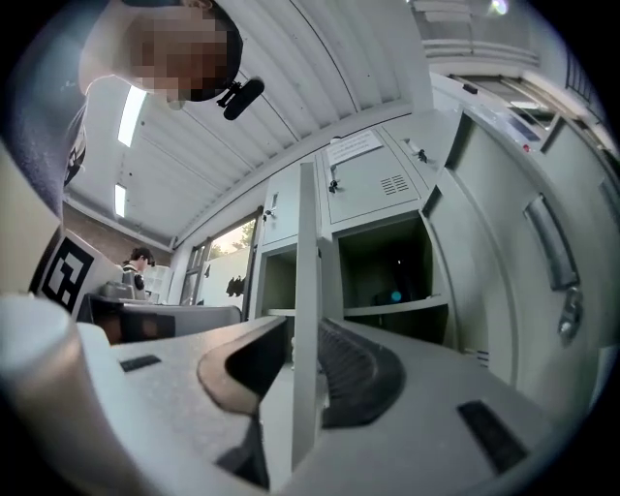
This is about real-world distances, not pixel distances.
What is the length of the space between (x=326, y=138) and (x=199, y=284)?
3.124m

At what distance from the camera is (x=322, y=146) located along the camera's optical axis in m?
1.374

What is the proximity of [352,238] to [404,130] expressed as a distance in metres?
0.478

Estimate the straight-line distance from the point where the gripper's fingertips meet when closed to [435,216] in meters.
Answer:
0.369

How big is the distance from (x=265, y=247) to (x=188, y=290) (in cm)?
326.0

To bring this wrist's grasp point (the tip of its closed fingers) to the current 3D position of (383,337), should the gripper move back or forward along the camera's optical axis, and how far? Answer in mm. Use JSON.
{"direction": "back", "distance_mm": 37}

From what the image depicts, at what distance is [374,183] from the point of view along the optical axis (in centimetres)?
39.7

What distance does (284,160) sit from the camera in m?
1.526

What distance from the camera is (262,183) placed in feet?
5.840

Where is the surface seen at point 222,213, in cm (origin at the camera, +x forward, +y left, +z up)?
(220.2, 132.8, 53.9)

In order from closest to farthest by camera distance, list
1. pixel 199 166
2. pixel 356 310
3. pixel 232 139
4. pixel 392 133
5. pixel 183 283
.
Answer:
1. pixel 356 310
2. pixel 392 133
3. pixel 232 139
4. pixel 199 166
5. pixel 183 283

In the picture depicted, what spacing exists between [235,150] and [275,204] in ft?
5.007

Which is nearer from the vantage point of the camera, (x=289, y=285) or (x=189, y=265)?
(x=289, y=285)

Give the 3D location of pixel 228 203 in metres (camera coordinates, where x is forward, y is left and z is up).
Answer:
(2.121, 1.184, 0.671)

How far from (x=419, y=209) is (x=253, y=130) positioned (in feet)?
5.880

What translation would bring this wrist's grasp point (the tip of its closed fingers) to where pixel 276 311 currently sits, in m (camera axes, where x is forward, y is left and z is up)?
(0.315, 0.074, -0.146)

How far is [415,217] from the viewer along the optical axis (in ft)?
1.044

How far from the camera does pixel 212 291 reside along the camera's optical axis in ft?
6.862

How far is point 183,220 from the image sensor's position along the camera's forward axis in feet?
8.871

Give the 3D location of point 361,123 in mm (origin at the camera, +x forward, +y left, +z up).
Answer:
(1123, -573, 1199)

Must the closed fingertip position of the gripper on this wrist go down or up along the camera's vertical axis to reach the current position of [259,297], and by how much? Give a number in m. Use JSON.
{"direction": "down", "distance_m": 0.130}

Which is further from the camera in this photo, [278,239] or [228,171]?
[228,171]

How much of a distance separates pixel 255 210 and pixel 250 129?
1.145m

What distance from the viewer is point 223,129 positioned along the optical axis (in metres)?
1.264

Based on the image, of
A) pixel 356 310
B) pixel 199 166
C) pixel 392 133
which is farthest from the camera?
pixel 199 166

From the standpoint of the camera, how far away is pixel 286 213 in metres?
0.563

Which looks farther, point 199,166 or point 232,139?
point 199,166
